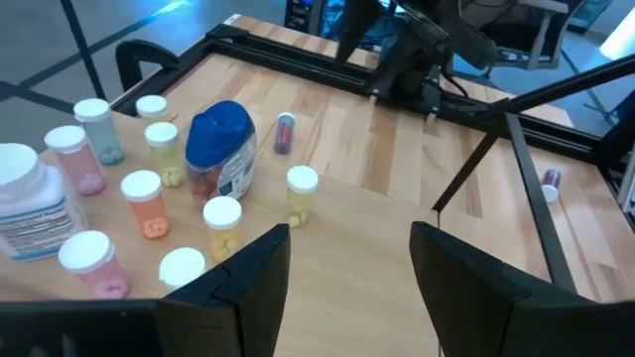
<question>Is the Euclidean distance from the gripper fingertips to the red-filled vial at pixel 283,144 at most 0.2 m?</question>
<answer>no</answer>
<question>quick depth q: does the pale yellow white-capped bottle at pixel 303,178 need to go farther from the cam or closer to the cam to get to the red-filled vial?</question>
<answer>farther</answer>
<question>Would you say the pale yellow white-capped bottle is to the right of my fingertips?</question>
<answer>no</answer>
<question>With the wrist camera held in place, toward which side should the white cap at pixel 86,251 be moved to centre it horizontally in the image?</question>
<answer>right</answer>
